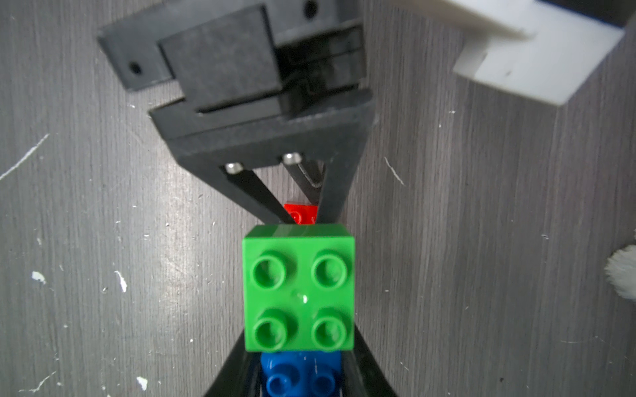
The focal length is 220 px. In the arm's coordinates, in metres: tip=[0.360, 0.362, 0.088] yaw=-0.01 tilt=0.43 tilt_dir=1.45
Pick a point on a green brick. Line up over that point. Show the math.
Green brick: at (298, 286)
Spot straight below the gripper: (309, 326)
Gap right in the picture ≈ -0.004 m
Gap up in the picture ≈ 0.027 m
Picture right, in the arm's axes = (cos(yaw), sin(yaw)) = (cos(-0.01), sin(-0.01)) = (1.000, -0.010)
Picture up, in the arm's axes = (-sin(yaw), cos(yaw)) = (0.010, 1.000)
Move = gap right · picture right + gap up · picture up = -0.004 · (1.000, -0.010) + 0.027 · (0.010, 1.000) = (-0.004, 0.027) m
Target = tip + move = (0.360, 0.362) + (-0.004, 0.027) = (0.356, 0.389) m
Length of the move = √((-0.004)² + 0.027²) = 0.027 m
Lined up to begin with (within 0.02 m)? 0.027 ≥ 0.02, so no
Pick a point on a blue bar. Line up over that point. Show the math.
Blue bar: at (300, 374)
Spot straight below the gripper: (309, 326)
Gap right in the picture ≈ -0.004 m
Gap up in the picture ≈ -0.006 m
Picture right, in the arm's axes = (cos(yaw), sin(yaw)) = (cos(-0.01), sin(-0.01)) = (1.000, -0.010)
Picture up, in the arm's axes = (-sin(yaw), cos(yaw)) = (0.010, 1.000)
Move = gap right · picture right + gap up · picture up = -0.004 · (1.000, -0.010) + (-0.006) · (0.010, 1.000) = (-0.004, -0.006) m
Target = tip + move = (0.360, 0.362) + (-0.004, -0.006) = (0.356, 0.356) m
Length of the move = √((-0.004)² + (-0.006)²) = 0.007 m
Lined up to begin with (within 0.02 m)? 0.007 < 0.02, so yes
